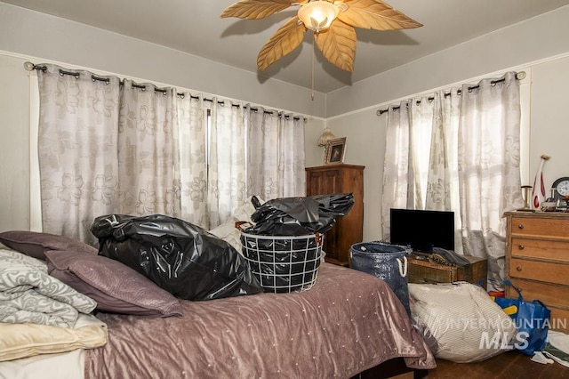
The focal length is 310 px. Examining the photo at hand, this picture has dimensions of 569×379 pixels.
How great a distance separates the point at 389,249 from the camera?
212 centimetres

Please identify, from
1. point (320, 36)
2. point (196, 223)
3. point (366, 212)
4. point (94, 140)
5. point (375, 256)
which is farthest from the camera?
point (366, 212)

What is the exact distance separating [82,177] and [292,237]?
2.56 m

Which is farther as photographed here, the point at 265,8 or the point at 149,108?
the point at 149,108

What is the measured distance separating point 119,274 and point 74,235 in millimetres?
2209

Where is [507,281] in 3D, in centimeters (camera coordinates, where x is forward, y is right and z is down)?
(254, 182, 75)

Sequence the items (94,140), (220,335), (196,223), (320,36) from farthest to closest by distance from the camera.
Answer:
(196,223) → (94,140) → (320,36) → (220,335)

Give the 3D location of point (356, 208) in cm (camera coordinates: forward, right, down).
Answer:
(419, 97, 26)

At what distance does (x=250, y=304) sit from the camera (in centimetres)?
125

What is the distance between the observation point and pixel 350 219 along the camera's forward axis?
4.12 meters

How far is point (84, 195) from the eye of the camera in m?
2.93

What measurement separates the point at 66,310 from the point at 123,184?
2407 mm

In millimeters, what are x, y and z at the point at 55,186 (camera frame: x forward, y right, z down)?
(2805, -2071, -28)

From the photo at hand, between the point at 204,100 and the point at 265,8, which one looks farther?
the point at 204,100

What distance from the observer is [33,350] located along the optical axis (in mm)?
869

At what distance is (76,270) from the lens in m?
1.05

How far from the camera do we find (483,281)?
2.93 metres

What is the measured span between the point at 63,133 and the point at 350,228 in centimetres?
334

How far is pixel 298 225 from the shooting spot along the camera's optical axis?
1316mm

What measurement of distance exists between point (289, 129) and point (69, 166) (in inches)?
103

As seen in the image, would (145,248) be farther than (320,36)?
No

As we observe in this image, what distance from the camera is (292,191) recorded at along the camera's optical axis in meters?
4.36

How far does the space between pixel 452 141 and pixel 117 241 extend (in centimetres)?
335
